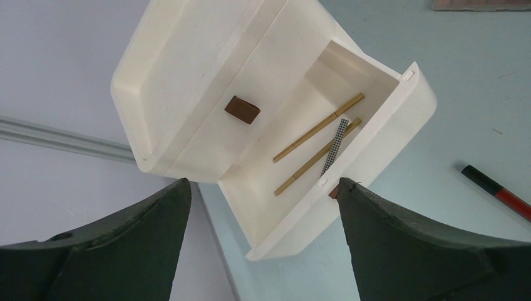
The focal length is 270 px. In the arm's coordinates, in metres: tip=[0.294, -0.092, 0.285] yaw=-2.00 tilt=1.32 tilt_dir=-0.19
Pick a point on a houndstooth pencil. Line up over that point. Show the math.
Houndstooth pencil: pixel (344, 123)
Spot straight below the gripper: (411, 219)
Gap right in the picture ≈ -0.033 m
Gap up in the picture ≈ 0.111 m
Picture right, in the arm's axes = (cos(yaw), sin(yaw)) = (cos(-2.00), sin(-2.00)) = (-0.416, -0.909)
Picture up, in the arm's axes = (-sin(yaw), cos(yaw)) = (0.909, -0.416)
Move = gap right · picture right + gap up · picture up = -0.033 · (-0.416, -0.909) + 0.111 · (0.909, -0.416) = (0.115, -0.016) m
New position = tip + move = (0.294, -0.092) + (0.115, -0.016) = (0.409, -0.108) m
Length of the move = √(0.115² + (-0.016)²) = 0.116 m
Lined up to begin with (within 0.02 m)? 0.116 ≥ 0.02, so no
